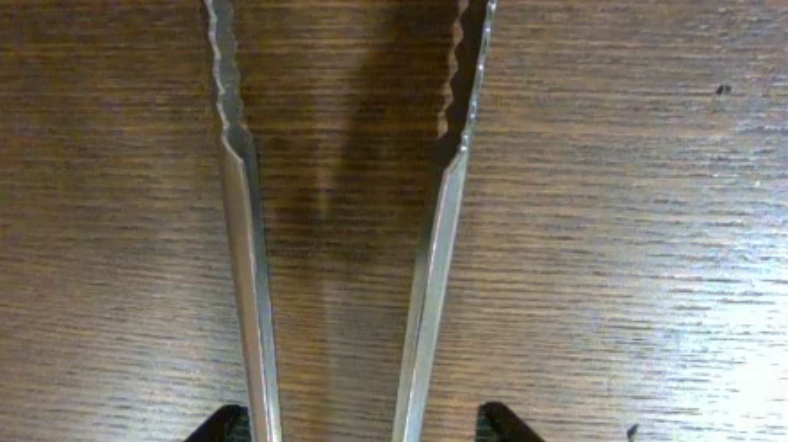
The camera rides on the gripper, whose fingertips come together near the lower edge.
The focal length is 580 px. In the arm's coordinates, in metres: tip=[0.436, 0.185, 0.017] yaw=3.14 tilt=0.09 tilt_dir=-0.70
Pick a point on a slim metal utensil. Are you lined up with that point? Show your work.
Slim metal utensil: pixel (462, 84)
Spot straight below the gripper: (371, 346)
Gap right in the picture ~ 0.015 m
Gap up in the picture ~ 0.053 m
Picture right, in the arm's axes = (cos(yaw), sin(yaw)) = (cos(3.14), sin(3.14)) = (-1.000, 0.002)
Picture up, in the arm's axes = (-sin(yaw), cos(yaw)) = (-0.002, -1.000)
Move = gap right * picture right + gap up * picture up = 0.015 * (-1.000, 0.002) + 0.053 * (-0.002, -1.000) = (-0.015, -0.053) m
Target = tip + move = (0.436, 0.185) + (-0.015, -0.053) = (0.421, 0.132) m
Distance to move = sqrt((-0.015)**2 + (-0.053)**2) = 0.055 m
Lined up (within 0.02 m)? 0.055 >= 0.02, so no
